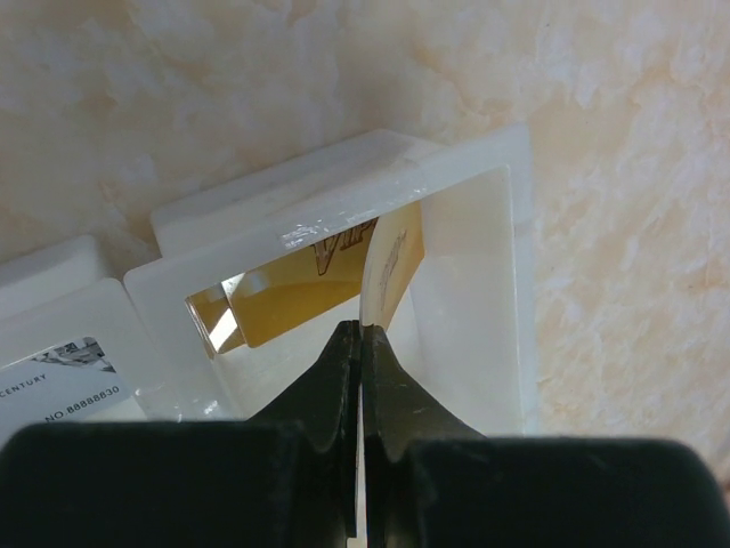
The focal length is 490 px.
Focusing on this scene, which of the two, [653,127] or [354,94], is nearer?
[354,94]

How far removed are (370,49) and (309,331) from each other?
12.8 centimetres

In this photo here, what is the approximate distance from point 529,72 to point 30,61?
0.673 feet

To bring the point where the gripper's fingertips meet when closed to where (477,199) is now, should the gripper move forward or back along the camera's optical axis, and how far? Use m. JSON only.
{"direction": "forward", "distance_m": 0.022}

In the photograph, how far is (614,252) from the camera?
32.4 cm

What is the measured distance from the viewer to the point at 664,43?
0.271 meters

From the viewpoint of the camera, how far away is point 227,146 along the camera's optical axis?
0.611ft

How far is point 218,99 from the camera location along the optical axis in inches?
7.03

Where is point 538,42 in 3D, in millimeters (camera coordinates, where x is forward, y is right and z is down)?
(233, 82, -109)

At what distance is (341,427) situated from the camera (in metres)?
0.076

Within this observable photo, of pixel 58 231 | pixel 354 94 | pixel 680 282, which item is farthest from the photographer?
pixel 680 282

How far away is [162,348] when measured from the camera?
0.122 metres

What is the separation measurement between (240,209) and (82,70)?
6.6 centimetres

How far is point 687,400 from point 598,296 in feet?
0.730

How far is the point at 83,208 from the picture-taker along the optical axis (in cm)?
17.2

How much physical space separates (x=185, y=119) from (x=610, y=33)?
0.708 ft

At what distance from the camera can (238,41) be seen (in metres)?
0.174

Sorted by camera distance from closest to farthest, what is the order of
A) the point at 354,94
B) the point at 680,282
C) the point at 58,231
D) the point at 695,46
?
the point at 58,231 < the point at 354,94 < the point at 695,46 < the point at 680,282

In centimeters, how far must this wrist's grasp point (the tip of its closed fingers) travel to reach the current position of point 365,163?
7.0

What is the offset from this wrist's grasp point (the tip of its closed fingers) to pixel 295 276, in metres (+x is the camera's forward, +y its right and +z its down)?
(0.040, -0.025, -0.018)

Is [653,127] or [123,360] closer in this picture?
[123,360]

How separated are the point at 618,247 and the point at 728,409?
1.112 ft

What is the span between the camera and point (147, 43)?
16.2 cm

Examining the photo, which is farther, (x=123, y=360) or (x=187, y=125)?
(x=187, y=125)

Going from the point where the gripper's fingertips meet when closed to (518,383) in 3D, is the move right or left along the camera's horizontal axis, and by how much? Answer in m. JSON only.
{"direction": "right", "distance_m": 0.064}

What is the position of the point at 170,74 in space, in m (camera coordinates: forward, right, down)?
(0.168, -0.067, -0.069)

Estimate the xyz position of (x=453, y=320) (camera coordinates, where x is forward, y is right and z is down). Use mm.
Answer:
(226, 40, 21)
